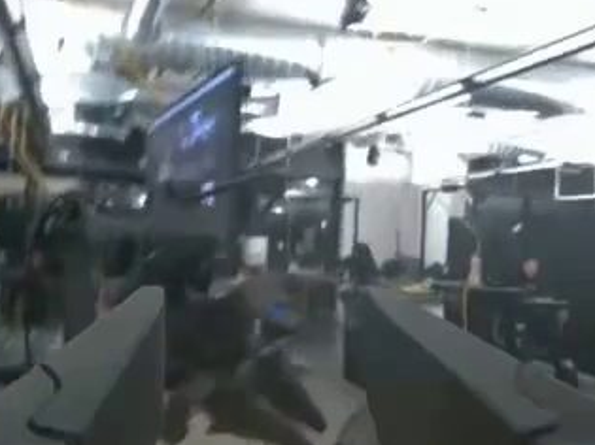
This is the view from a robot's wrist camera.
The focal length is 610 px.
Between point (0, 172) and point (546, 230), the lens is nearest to point (0, 172).
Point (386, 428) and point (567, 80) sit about 18.2 ft from each other.
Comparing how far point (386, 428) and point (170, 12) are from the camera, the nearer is point (386, 428).
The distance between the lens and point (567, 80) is 16.7 ft.
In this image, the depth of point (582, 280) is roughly 16.7 ft.
